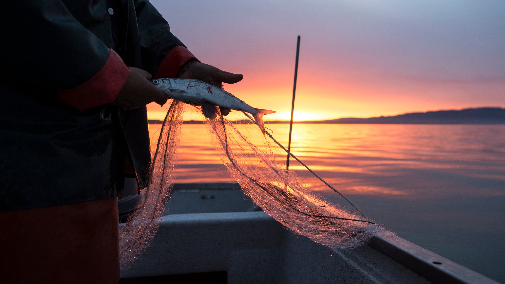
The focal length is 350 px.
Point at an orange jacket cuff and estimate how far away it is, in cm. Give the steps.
Position in the image: (98, 85)
Endpoints: (70, 105), (126, 65)
Size in the image = sqrt((126 - 70)**2 + (105 - 65)**2) = 69 px
Actual size ~ 17.8 cm
Distance from the camera = focal length * actual size / size in the image = 350 * 17.8 / 69 = 90.3 cm
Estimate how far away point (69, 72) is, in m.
0.858
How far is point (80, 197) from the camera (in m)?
0.944
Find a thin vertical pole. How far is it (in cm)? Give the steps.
Position in the image: (293, 104)
Endpoints: (287, 168), (299, 35)
Size in the image = sqrt((299 - 287)**2 + (168 - 35)**2) = 134 px
Actual size ~ 91.5 cm
Distance from the camera = focal length * actual size / size in the image = 350 * 91.5 / 134 = 239.0 cm
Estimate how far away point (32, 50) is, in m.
0.835
